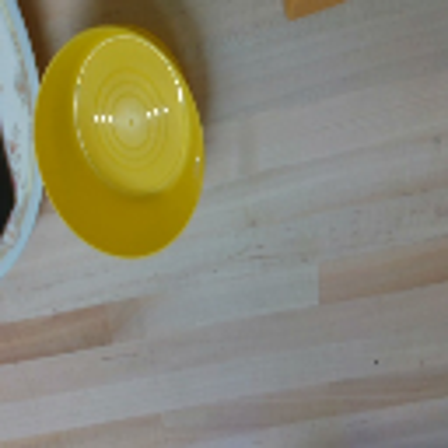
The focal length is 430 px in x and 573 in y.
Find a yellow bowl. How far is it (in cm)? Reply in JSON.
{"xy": [120, 131], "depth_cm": 32.3}
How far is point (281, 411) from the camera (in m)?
0.433
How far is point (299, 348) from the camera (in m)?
0.403
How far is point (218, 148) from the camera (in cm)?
33.2
